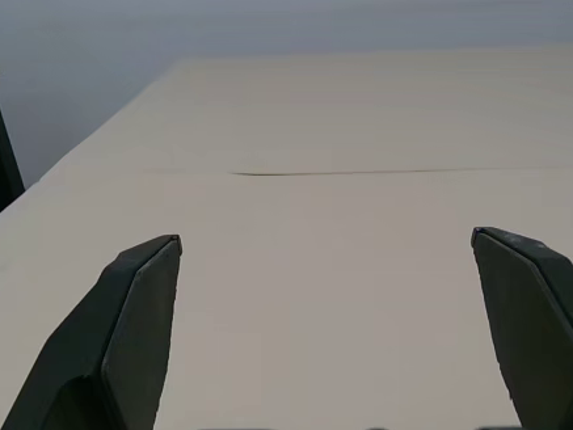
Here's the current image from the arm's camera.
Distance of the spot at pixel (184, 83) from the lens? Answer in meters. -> 0.810
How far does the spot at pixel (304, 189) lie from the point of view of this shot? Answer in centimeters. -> 42.6
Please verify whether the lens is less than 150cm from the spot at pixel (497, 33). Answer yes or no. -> yes
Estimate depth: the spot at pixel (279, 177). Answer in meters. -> 0.450
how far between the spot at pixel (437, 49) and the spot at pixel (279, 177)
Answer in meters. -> 0.628
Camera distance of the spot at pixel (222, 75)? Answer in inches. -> 33.3
